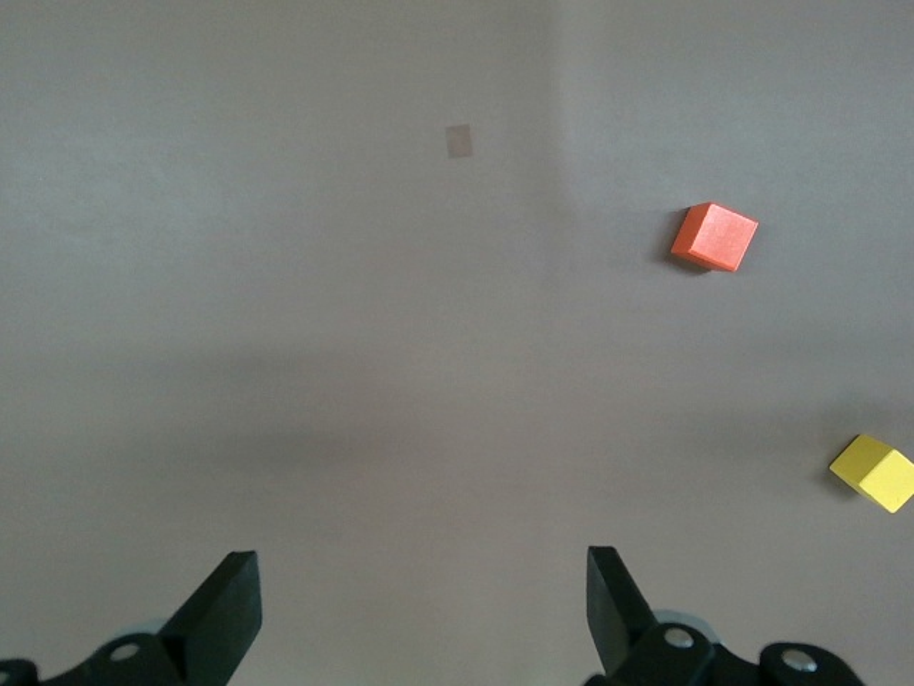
Question: Asked to hand over the left-hand one of the two as seen in the picture, which would you give, the red block seen at [716, 235] or the yellow cube seen at [871, 465]?
Answer: The red block.

Question: To get the red block seen at [716, 235] sliding toward the yellow cube seen at [871, 465], which side of it do I hit, right or left, camera view?
Answer: Left.

